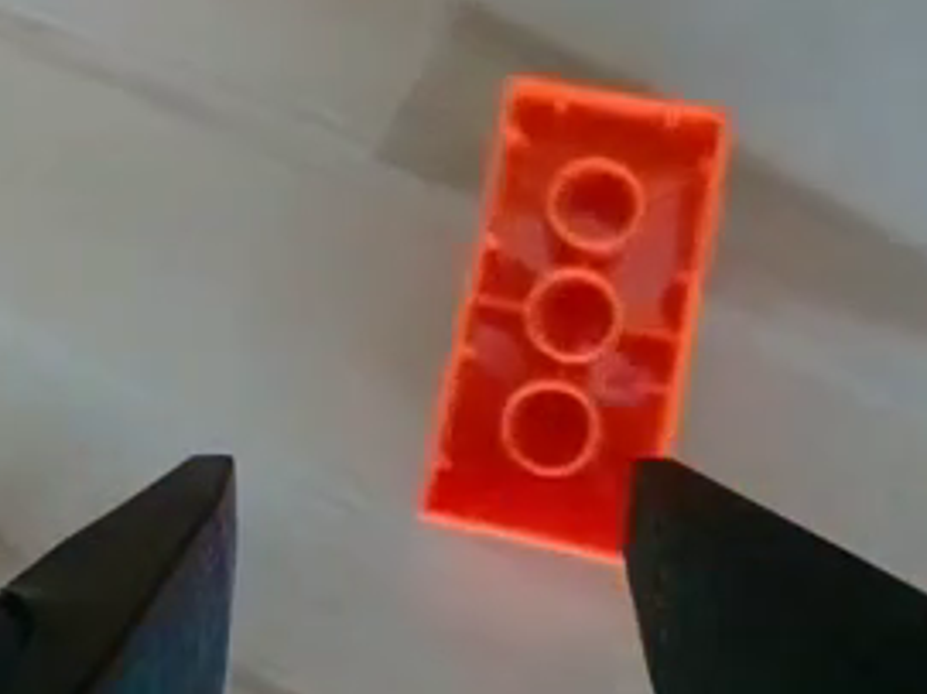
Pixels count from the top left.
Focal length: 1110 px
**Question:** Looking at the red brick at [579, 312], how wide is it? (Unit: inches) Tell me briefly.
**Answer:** A grasp on the red brick at [579, 312] requires a jaw opening of about 1.2 inches.

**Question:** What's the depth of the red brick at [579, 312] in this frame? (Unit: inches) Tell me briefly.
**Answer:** The red brick at [579, 312] appears at a camera distance of 6.2 inches.

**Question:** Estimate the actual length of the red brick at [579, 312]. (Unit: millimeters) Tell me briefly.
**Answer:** Physically, the red brick at [579, 312] is about 65 millimeters in length.

